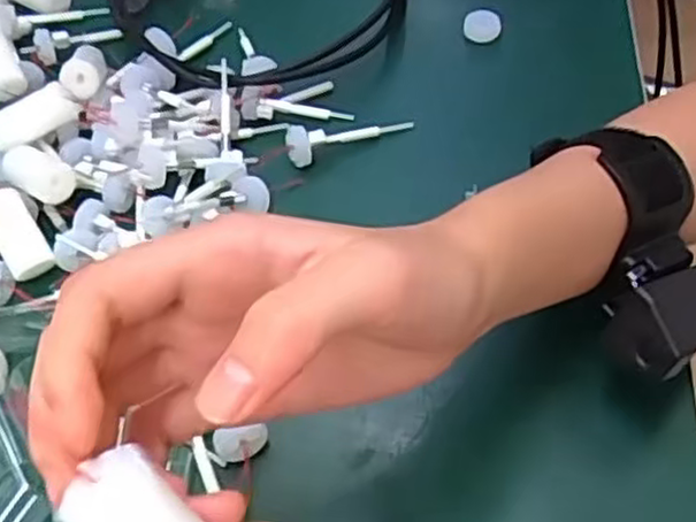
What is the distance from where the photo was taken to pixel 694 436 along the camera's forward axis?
317mm

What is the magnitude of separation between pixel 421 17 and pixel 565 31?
0.284 ft

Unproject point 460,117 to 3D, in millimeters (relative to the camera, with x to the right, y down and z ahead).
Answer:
(62, -79, 447)

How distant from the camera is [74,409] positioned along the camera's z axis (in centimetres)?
19.1

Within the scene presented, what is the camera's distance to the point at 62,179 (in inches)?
15.46

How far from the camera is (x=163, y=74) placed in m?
0.449

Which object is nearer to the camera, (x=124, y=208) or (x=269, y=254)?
(x=269, y=254)

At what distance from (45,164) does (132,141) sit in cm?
4.2

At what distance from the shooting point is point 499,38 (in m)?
0.474

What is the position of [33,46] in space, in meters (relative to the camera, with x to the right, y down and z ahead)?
(-0.182, -0.125, 0.484)

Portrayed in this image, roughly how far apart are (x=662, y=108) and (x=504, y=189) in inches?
4.78

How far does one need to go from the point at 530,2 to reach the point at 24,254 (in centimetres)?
31.4

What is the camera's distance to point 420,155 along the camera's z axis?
1.435 feet

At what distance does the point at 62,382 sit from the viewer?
193 mm

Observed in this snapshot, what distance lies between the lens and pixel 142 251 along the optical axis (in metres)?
0.215

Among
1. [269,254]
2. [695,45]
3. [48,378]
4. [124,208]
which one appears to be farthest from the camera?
[695,45]

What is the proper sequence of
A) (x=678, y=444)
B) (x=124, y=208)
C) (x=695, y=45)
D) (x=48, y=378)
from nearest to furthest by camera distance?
1. (x=48, y=378)
2. (x=678, y=444)
3. (x=124, y=208)
4. (x=695, y=45)

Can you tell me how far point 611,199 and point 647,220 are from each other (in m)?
0.020

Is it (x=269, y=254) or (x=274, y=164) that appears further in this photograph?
(x=274, y=164)

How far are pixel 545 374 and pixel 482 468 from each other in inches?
1.87

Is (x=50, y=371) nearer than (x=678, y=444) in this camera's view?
Yes

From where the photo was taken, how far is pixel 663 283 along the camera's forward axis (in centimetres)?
30.4

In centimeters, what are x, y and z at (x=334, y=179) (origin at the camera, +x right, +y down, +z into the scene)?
(-0.7, -4.2, 42.5)
